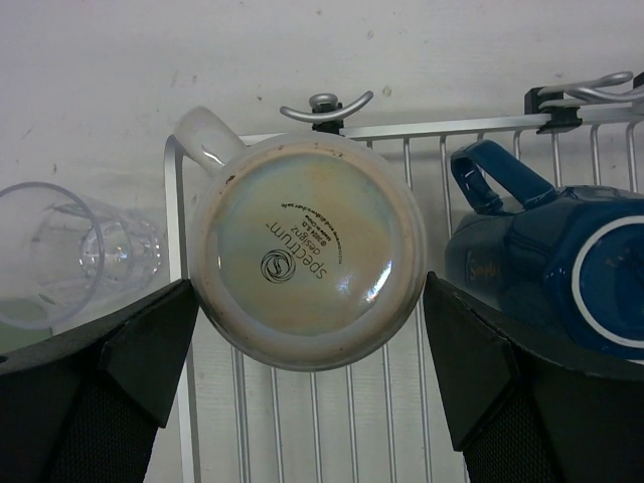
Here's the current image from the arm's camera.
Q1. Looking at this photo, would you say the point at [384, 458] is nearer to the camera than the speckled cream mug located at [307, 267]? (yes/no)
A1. no

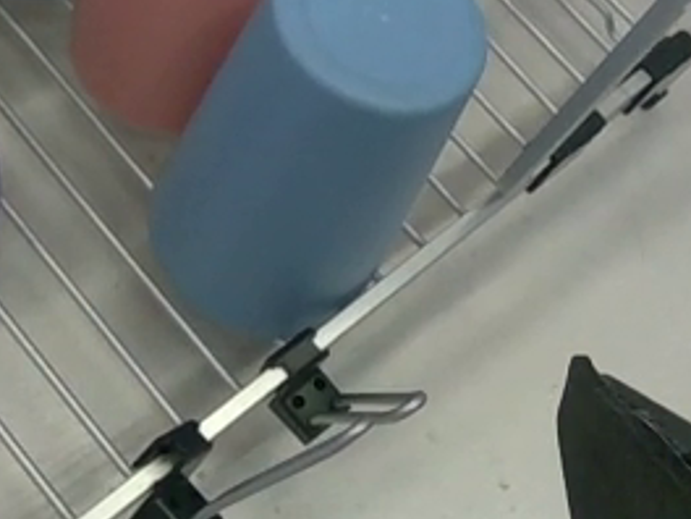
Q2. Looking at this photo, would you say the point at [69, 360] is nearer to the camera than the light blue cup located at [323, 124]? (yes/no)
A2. no

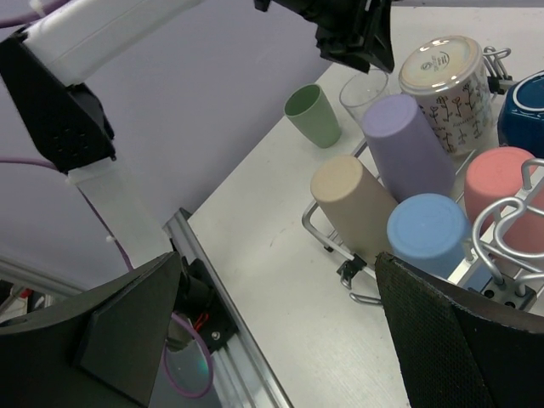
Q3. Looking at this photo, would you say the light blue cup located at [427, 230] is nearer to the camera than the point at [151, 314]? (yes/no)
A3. no

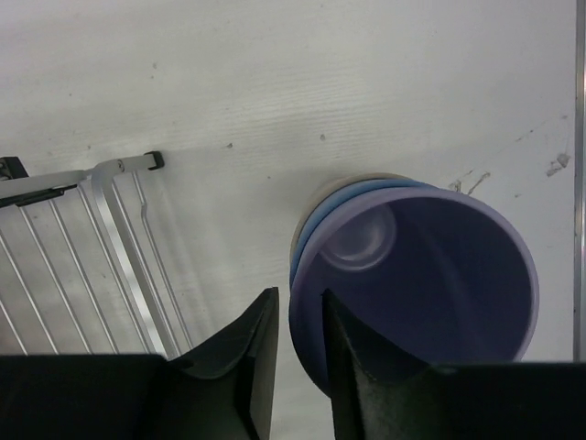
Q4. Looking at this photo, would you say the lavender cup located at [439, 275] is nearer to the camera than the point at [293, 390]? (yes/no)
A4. yes

